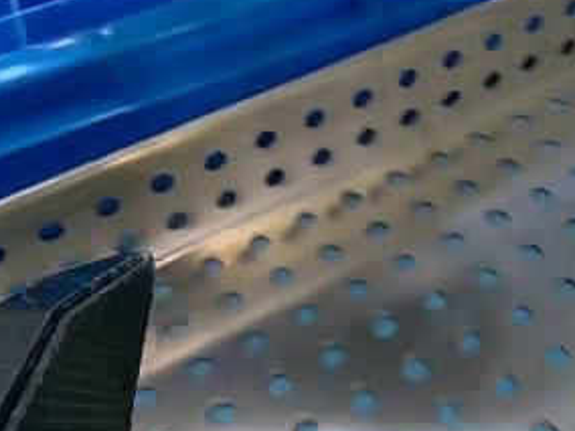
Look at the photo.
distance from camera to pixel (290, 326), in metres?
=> 0.204m.
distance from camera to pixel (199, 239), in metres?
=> 0.228m.
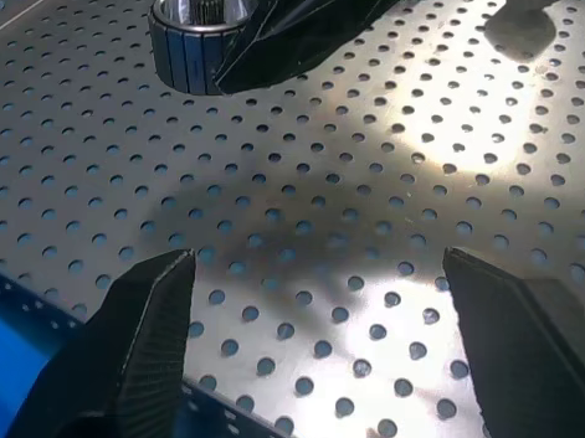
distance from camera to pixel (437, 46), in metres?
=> 0.288m.
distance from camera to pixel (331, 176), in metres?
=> 0.230m.
